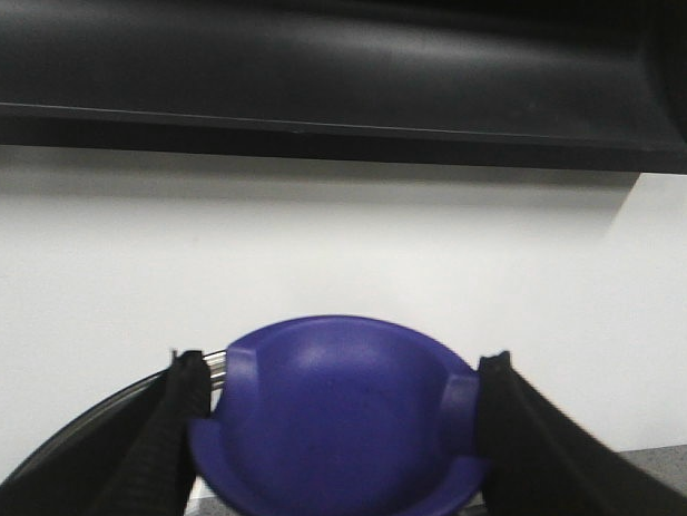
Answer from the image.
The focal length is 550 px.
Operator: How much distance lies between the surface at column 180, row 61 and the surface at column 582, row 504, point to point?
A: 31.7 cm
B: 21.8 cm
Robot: A
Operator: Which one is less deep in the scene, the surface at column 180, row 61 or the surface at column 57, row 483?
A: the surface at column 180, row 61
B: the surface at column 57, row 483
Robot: B
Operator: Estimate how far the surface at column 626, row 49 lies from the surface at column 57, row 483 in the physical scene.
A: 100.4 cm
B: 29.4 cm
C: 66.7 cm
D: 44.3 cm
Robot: D
